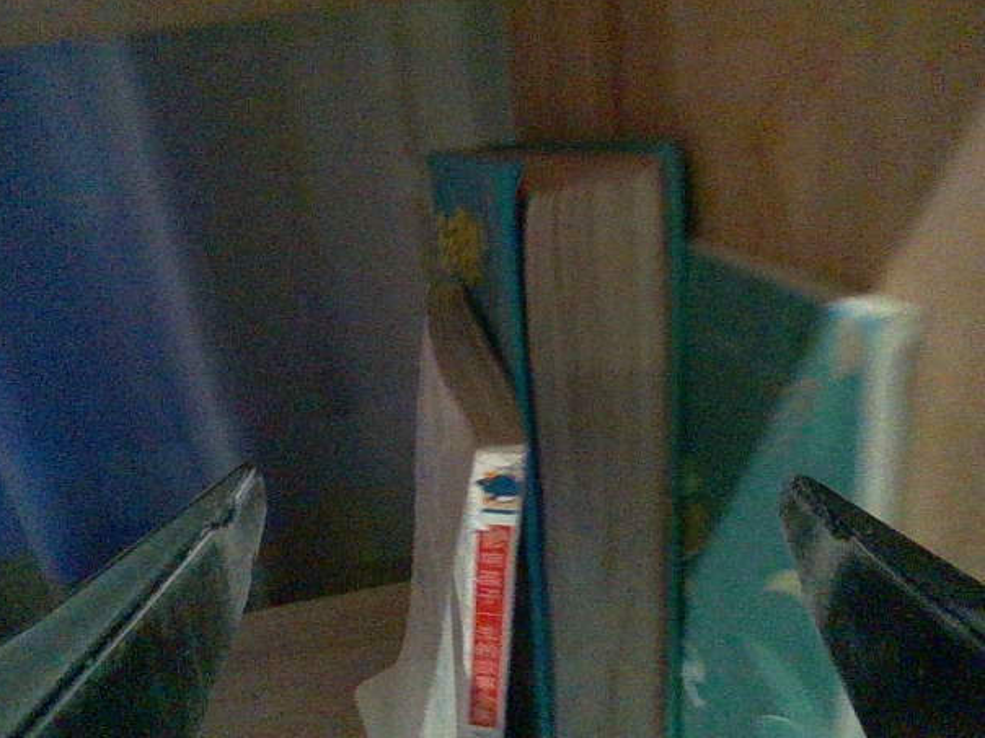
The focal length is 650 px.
how far left or right do the fingers have to go to be in line with the thin whitish book at (472, 592)
Left 6 mm.

Estimate how much forward motion is left before the fingertips come level with the teal-covered book at (596, 445).
84 mm.

lateral delta fingertips to the teal-covered book at (596, 445)
Right 33 mm.

What's the along-axis gap between the gripper tips and the thin whitish book at (472, 592)?
61 mm.

